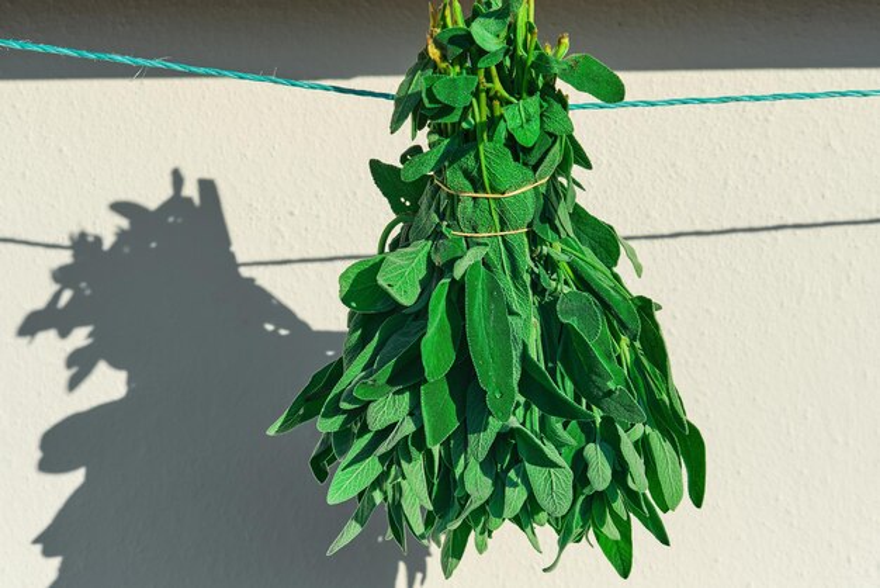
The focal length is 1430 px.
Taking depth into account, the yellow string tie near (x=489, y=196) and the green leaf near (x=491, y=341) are 0.07 meters apart.
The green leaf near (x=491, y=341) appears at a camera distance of 0.67 meters.
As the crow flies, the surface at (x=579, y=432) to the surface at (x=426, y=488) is 0.08 meters.
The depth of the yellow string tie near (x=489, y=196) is 0.69 meters.
